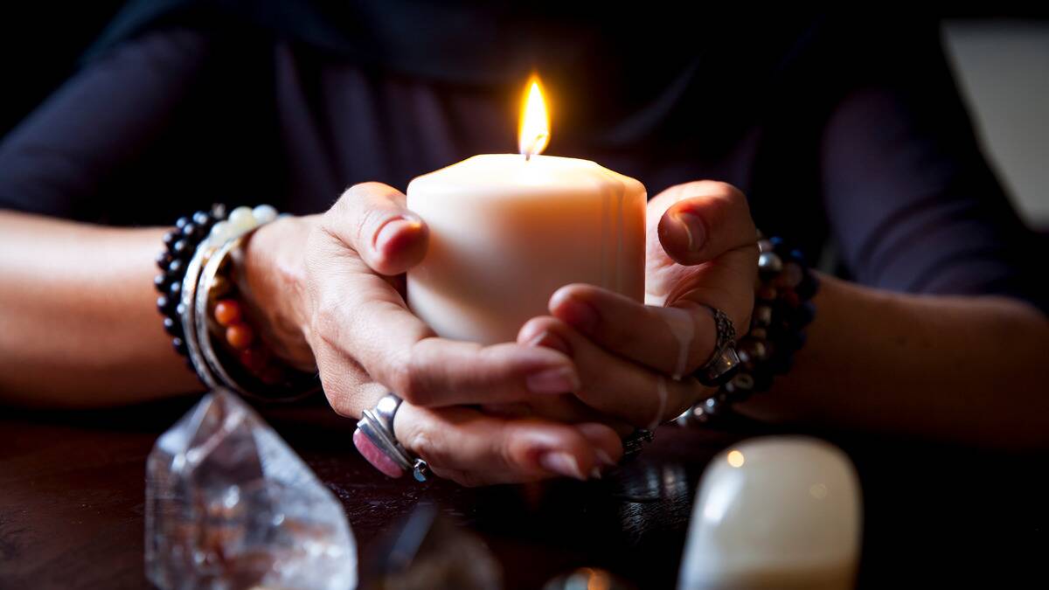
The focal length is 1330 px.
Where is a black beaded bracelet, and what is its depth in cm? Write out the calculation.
Position in the image: (766, 329)
Opposite edges: (707, 424), (802, 254)
Size in pixels = √((802 - 707)² + (424 - 254)²) = 195 px
True size ≈ 6.3 cm
Distance = focal length · true size / size in pixels = 1330 · 6.3 / 195 = 43.0 cm
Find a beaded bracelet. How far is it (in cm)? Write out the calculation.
Position in the image: (200, 299)
Opposite edges: (188, 218), (251, 396)
Size in pixels = √((251 - 188)² + (396 - 218)²) = 189 px
True size ≈ 6.3 cm
Distance = focal length · true size / size in pixels = 1330 · 6.3 / 189 = 44.3 cm
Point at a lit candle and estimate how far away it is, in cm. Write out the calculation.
Position in the image: (521, 234)
Opposite edges: (408, 285), (641, 183)
Size in pixels = √((641 - 408)² + (285 - 183)²) = 254 px
True size ≈ 6.5 cm
Distance = focal length · true size / size in pixels = 1330 · 6.5 / 254 = 34.0 cm
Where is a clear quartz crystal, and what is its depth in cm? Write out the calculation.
Position in the image: (240, 507)
Opposite edges: (152, 450), (356, 585)
Size in pixels = √((356 - 152)² + (585 - 450)²) = 245 px
True size ≈ 5.7 cm
Distance = focal length · true size / size in pixels = 1330 · 5.7 / 245 = 30.9 cm
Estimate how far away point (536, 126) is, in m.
0.37
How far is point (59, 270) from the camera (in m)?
0.50
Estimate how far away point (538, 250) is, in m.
0.34
